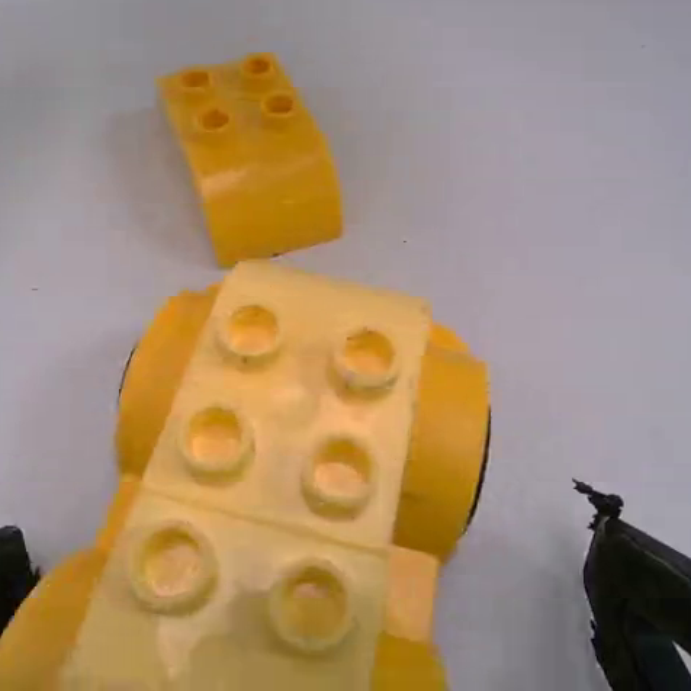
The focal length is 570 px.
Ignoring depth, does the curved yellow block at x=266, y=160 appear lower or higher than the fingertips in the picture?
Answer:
higher
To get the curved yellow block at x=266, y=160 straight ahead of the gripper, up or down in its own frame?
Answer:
up
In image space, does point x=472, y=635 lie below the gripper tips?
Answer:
yes
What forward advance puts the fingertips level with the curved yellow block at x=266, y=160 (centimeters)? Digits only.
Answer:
6.1
